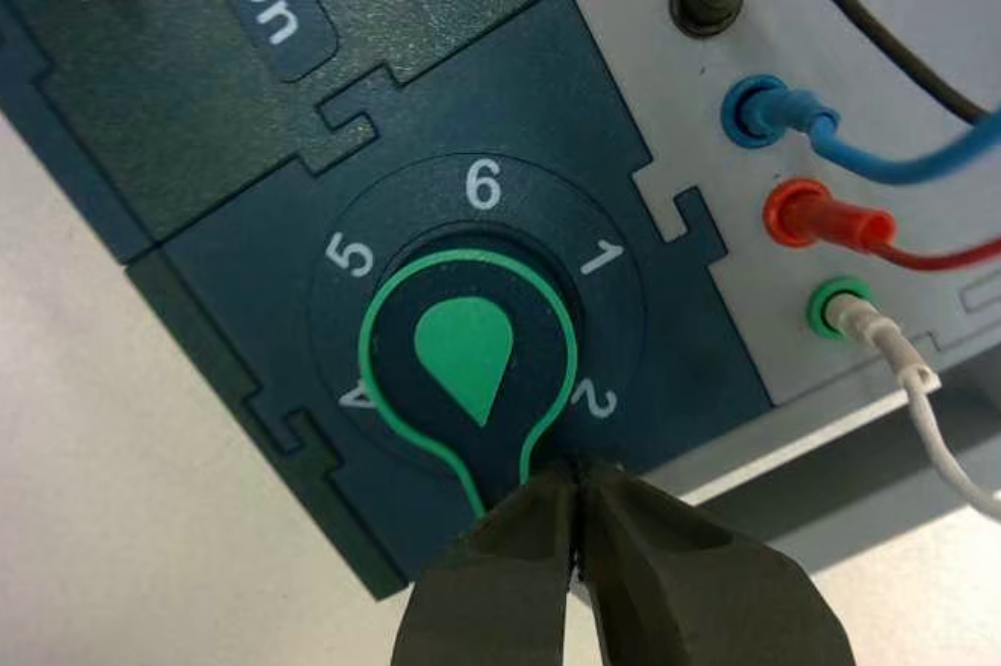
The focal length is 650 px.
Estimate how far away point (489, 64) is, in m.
0.123
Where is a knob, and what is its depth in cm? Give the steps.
Pixel: (470, 365)
Endpoints: (393, 274), (546, 430)
Apparent size = √((546 - 393)² + (430 - 274)²) = 219 px
Actual size ≈ 4.1 cm
Distance = focal length · actual size / apparent size = 650 · 4.1 / 219 = 12.2 cm
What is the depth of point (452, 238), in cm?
13.3
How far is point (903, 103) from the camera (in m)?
0.124
